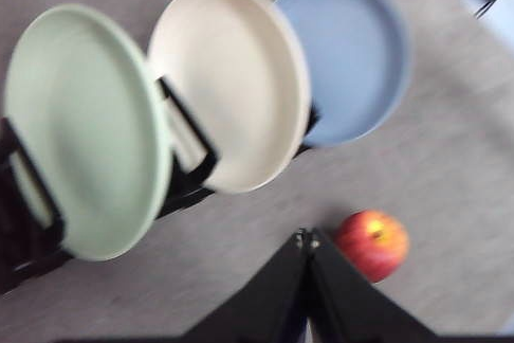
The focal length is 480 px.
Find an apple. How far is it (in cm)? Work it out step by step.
Location: (370, 237)
Opposite edges: (349, 216), (398, 265)
Size in the image = sqrt((398 - 349)**2 + (265 - 216)**2) = 69 px
Actual size ~ 6.8 cm
Depth = focal length * actual size / size in the image = 480 * 6.8 / 69 = 47.3 cm
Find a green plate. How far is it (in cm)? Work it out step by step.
Location: (84, 104)
Opposite edges: (43, 13), (141, 235)
Size in the image = sqrt((141 - 43)**2 + (235 - 13)**2) = 243 px
Actual size ~ 18.9 cm
Depth = focal length * actual size / size in the image = 480 * 18.9 / 243 = 37.3 cm
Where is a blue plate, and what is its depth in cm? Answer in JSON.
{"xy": [349, 28], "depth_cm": 53.6}
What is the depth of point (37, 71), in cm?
40.8
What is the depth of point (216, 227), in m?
0.488
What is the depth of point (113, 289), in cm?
42.4
